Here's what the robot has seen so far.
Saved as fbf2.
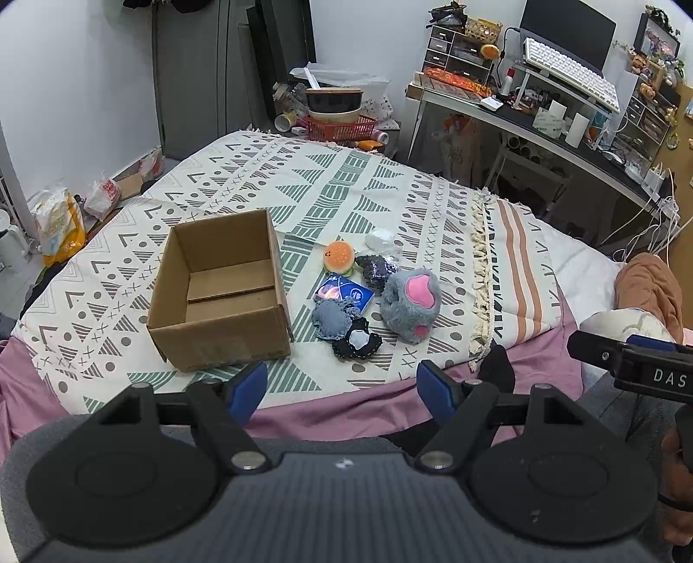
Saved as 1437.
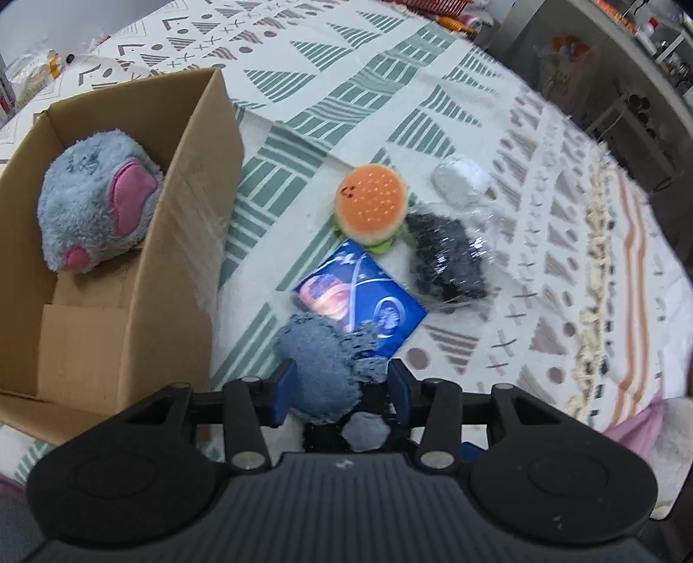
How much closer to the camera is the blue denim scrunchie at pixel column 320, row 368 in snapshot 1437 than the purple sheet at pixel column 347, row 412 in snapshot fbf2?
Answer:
8.0 inches
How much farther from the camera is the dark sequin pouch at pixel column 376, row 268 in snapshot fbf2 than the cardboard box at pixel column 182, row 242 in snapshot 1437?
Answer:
14.6 inches
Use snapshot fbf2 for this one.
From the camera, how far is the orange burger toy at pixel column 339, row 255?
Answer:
20.0 inches
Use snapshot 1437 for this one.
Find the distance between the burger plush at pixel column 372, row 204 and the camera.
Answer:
8.3 inches
